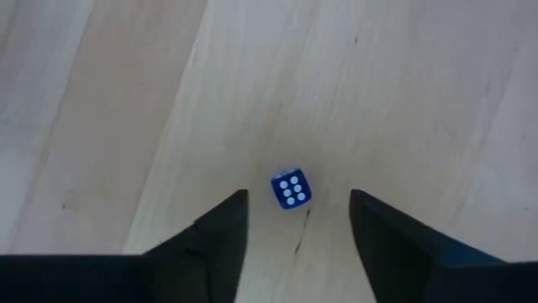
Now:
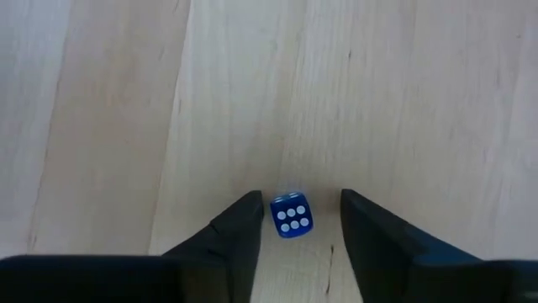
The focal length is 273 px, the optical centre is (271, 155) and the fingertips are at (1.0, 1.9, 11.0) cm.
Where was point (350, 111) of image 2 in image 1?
[346, 92]
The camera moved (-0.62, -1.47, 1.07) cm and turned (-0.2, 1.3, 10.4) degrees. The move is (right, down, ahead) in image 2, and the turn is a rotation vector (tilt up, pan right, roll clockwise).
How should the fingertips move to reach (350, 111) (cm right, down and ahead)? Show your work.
In image 1: (346, 92)
Lens distortion: small
With the camera's turn undone = (346, 92) rotated by (0.2, -1.3, -10.4) degrees = (327, 79)
Disparity in y = 79 - 111 = -32 px
Pixels from centre = 79 - 155 = -76 px
Depth = (focal length * move down - pixels from centre * move ahead) / disparity = (273 * (-1.47) - (-76) * 1.07) / (-32) = (-401.31 - (-81.32)) / (-32) = -319.99 / (-32) = 10.0 cm
Right of the camera = (x - centre x) * depth / focal length = (350 - 271) * 10.0 / 273 = 2.9 cm
Down from the camera = (y - centre y) * depth / focal length = (111 - 155) * 10.0 / 273 = -1.6 cm
Offset = (right, down, depth) - fingertips = (2.9, -1.6, 10.0) - (1.0, 1.9, 11.0) = (1.9, -3.5, -1.0) cm
If I closed now, would that point be between the fingertips? no
